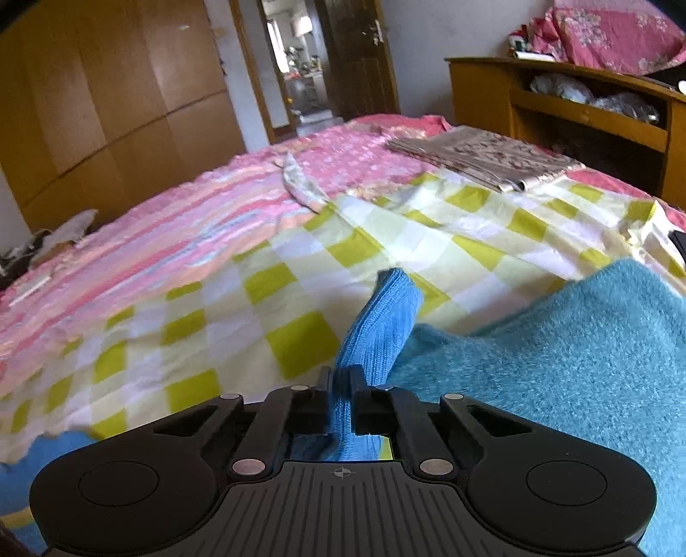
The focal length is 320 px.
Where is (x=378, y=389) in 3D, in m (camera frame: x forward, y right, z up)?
(0.101, 0.011, -0.030)

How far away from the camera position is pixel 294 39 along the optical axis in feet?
11.750

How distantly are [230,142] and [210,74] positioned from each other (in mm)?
499

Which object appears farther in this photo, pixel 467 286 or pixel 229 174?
pixel 229 174

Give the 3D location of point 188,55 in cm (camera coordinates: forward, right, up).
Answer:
(138.8, -95.9, 149.2)

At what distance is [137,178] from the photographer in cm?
164.5

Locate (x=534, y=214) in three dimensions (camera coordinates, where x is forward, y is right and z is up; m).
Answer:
(0.364, 0.256, 0.109)

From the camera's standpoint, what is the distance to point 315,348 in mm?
266

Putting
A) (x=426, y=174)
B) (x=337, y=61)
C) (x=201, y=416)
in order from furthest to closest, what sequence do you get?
(x=337, y=61)
(x=426, y=174)
(x=201, y=416)

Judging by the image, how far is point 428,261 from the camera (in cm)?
33.0

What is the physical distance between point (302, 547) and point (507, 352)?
0.154m

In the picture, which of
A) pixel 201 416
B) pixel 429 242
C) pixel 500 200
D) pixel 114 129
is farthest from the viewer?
pixel 114 129

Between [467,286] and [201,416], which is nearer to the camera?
[201,416]

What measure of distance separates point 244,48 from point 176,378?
8.581ft

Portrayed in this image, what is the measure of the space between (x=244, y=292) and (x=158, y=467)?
31.8 cm

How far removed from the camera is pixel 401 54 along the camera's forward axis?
5.601 feet

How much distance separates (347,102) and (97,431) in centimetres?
307.6

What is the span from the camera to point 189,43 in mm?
1338

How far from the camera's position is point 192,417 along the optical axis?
0.231ft

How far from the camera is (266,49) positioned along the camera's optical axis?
2.818 metres

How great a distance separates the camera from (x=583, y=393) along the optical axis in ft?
0.388

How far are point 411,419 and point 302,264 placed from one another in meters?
0.310

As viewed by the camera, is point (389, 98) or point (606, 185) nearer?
point (606, 185)
